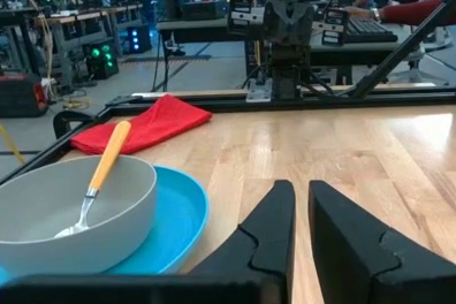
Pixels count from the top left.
Q: Tell me whether the orange handle at x=121, y=130 is left or right of the end effector.
A: left
Q: What's the range from the camera to the orange handle at x=121, y=130?
A: approx. 438 mm
